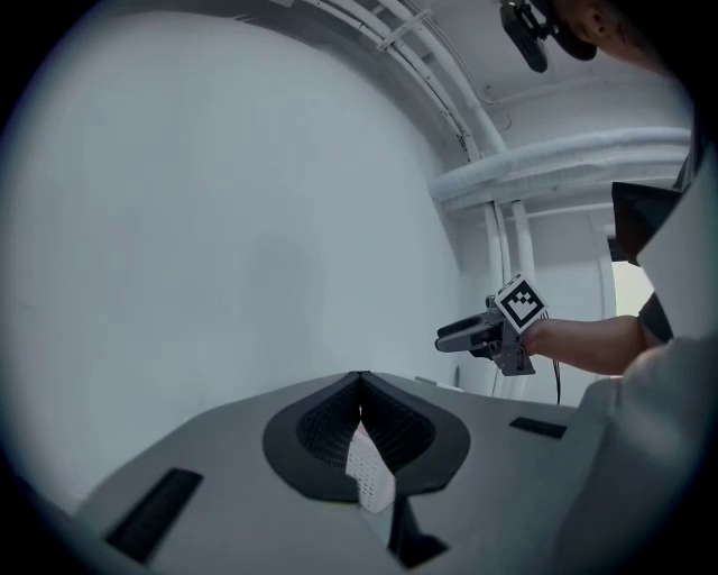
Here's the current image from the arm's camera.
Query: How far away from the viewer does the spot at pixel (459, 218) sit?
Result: I'd estimate 1339 mm.
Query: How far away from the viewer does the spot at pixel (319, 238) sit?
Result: I'd estimate 497 mm.
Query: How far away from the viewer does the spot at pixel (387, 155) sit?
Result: I'd estimate 755 mm.
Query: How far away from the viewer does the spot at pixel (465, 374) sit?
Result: I'd estimate 1158 mm.
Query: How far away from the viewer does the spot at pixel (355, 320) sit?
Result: I'd estimate 567 mm.
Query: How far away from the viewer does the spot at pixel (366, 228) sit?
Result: I'd estimate 625 mm.
